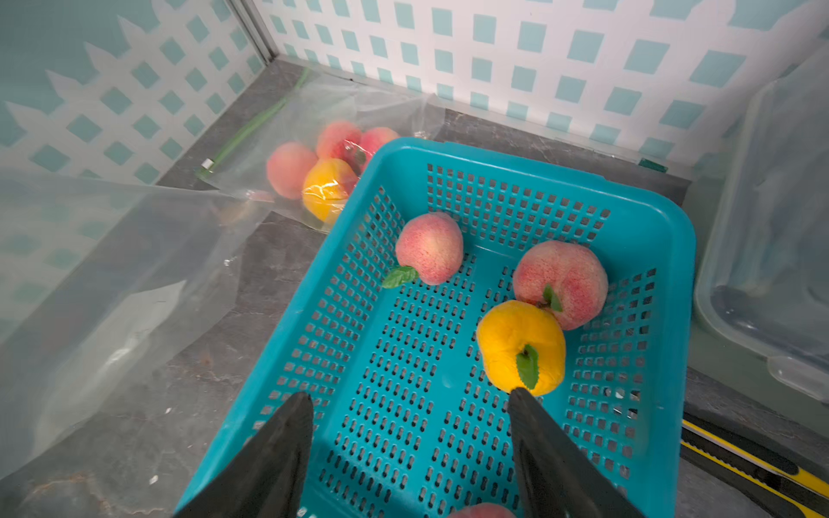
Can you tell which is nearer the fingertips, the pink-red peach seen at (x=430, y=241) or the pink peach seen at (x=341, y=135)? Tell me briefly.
closer: the pink-red peach

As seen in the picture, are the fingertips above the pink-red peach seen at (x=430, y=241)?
No.

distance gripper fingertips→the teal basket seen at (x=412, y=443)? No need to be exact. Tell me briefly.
0.21 m in a straight line.

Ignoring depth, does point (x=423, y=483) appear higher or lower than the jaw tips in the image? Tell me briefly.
In the image, point (x=423, y=483) appears lower than the jaw tips.

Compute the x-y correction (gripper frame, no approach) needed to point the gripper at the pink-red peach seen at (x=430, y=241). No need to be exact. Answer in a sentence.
It's 0.02 m to the right and 0.03 m down in the gripper's frame.

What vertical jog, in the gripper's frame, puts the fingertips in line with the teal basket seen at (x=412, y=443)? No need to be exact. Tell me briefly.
Go 0.19 m down.

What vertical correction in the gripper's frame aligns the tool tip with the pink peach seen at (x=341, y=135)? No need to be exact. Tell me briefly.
It's 0.04 m up in the gripper's frame.

